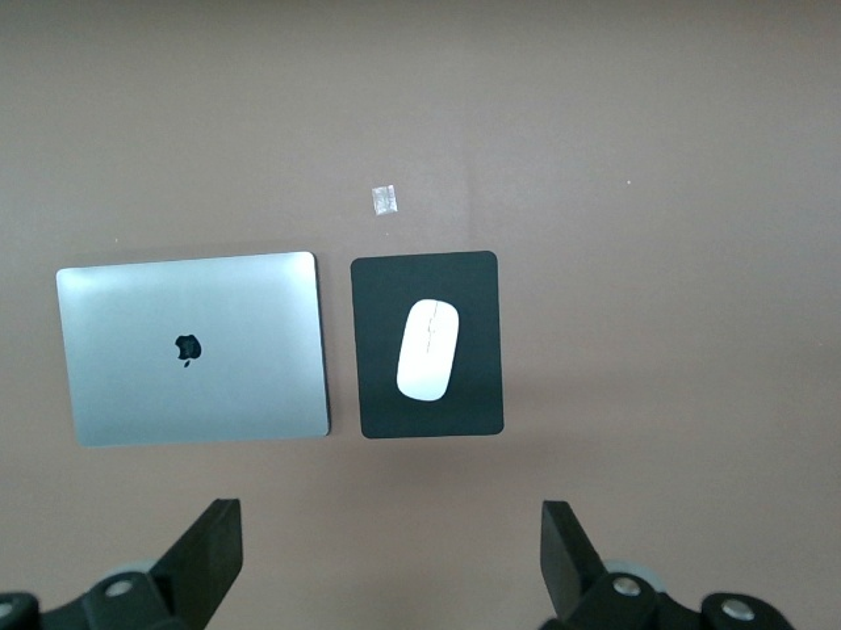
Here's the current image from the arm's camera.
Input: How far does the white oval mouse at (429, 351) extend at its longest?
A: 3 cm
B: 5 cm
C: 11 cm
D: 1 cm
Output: C: 11 cm
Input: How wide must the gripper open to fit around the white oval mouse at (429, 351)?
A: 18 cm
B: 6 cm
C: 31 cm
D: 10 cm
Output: B: 6 cm
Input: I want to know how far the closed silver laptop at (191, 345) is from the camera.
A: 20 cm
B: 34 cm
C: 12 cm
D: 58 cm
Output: D: 58 cm
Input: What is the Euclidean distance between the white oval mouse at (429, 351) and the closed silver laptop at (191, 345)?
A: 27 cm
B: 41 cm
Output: A: 27 cm
